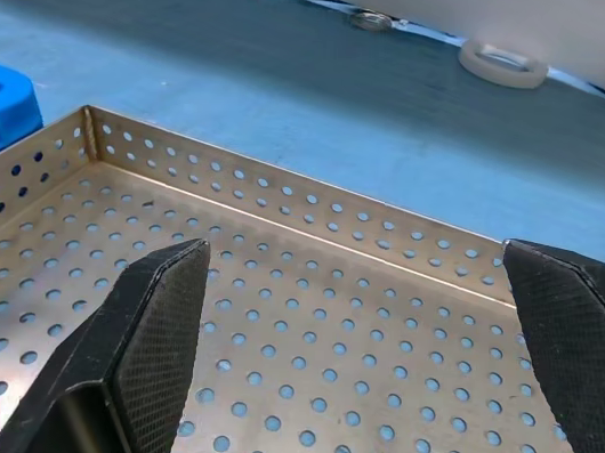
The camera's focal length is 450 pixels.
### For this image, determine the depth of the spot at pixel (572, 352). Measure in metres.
0.076 m.

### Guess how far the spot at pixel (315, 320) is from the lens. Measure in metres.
0.229 m.

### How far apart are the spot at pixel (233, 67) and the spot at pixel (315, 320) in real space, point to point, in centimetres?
28.6 cm.

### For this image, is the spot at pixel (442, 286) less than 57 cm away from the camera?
Yes.

